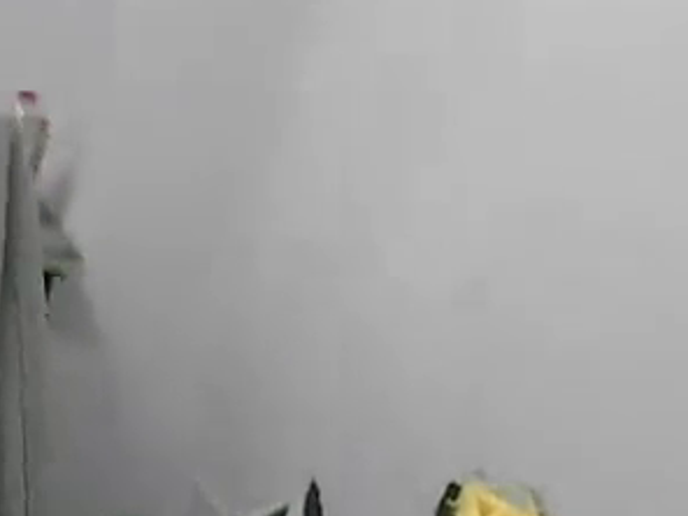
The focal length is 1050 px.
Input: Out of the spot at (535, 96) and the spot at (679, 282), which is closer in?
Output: the spot at (679, 282)
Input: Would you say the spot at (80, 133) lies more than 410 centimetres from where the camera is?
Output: no
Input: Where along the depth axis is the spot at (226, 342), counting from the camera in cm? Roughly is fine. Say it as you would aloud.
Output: one hundred seventy-four centimetres
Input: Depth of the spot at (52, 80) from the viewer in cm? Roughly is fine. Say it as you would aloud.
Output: one hundred eighty-six centimetres
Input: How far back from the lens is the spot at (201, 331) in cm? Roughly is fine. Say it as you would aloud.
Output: one hundred eighty-two centimetres
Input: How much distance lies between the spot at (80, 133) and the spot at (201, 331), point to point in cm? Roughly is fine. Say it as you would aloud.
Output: forty centimetres
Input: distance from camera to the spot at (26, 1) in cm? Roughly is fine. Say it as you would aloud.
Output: one hundred eighty-three centimetres
